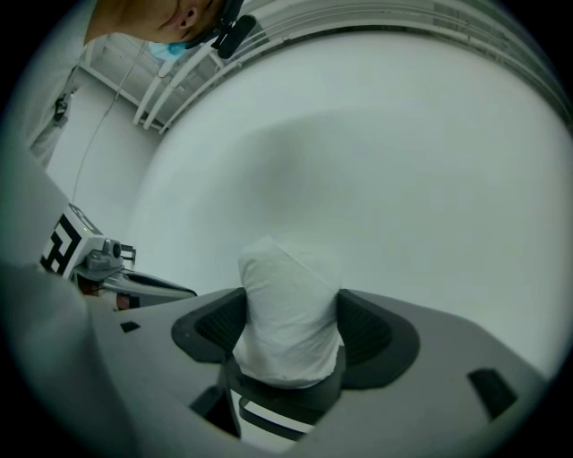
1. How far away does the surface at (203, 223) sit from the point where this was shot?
Close to 0.270 meters.
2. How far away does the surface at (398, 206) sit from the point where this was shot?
Close to 0.139 meters.
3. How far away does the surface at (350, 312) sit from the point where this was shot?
Close to 0.073 meters.
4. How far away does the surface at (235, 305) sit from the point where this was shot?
Close to 0.078 meters.
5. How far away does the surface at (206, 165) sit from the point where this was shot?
Close to 0.337 meters.
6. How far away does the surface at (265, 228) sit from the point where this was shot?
Close to 0.201 meters.
